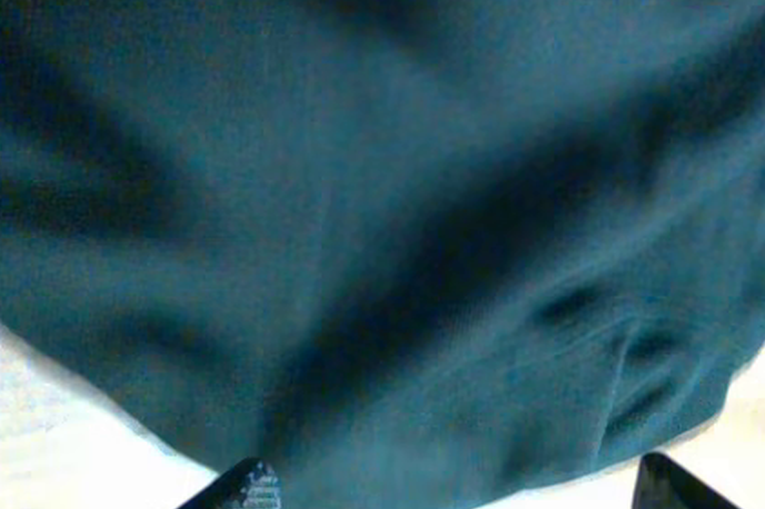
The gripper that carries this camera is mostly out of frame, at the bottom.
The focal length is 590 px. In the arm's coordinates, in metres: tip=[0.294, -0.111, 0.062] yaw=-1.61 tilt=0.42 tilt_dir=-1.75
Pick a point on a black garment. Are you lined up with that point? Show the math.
Black garment: at (407, 204)
Spot straight below the gripper: (326, 276)
Offset right in the picture ≈ 0.022 m
Offset up in the picture ≈ 0.017 m
Picture right, in the arm's axes = (cos(yaw), sin(yaw)) = (cos(-1.61), sin(-1.61)) = (-0.039, -0.999)
Picture up, in the arm's axes = (-sin(yaw), cos(yaw)) = (0.999, -0.039)
Move = offset right * picture right + offset up * picture up = 0.022 * (-0.039, -0.999) + 0.017 * (0.999, -0.039) = (0.016, -0.023) m
Target = tip + move = (0.294, -0.111) + (0.016, -0.023) = (0.310, -0.134) m
Length of the move = sqrt(0.016^2 + (-0.023)^2) = 0.028 m
Lined up (within 0.02 m)? 0.028 >= 0.02, so no
